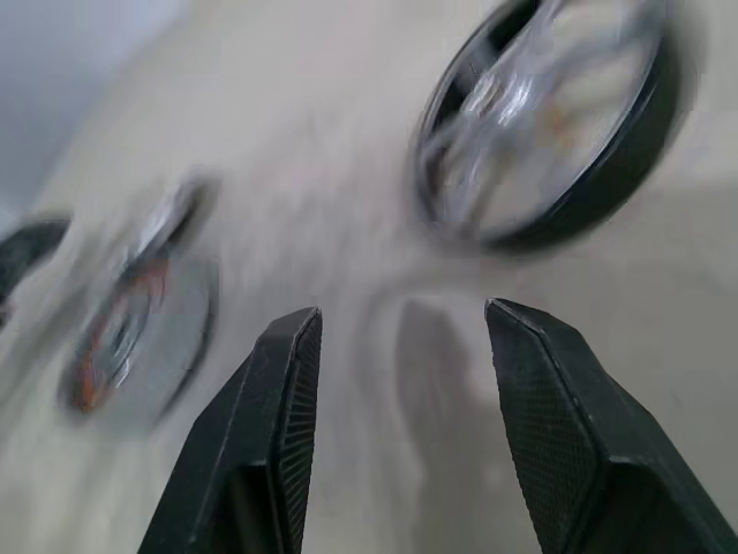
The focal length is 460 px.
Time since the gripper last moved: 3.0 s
Question: Depth estimate for the surface at (405,271), please. Use inches. Just the number.
Answer: 6

Question: How far does the shiny spoked disc at (554,115) lie from the point of view of this shot? Use inches. Just the number.
Answer: 5

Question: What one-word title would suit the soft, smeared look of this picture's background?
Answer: Blurry

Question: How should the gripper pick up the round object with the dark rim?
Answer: Grip it gently by its rim and avoid squeezing the shiny parts inside.

Question: What is the distance between the camera and the surface at (423,382)? Use inches. Just the number.
Answer: 5

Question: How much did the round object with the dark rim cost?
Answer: Can't tell from the photo

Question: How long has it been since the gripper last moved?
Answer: 3.0 s

Question: Tell me the distance from the viewpoint to the surface at (360,141). Use inches. Just the number.
Answer: 8

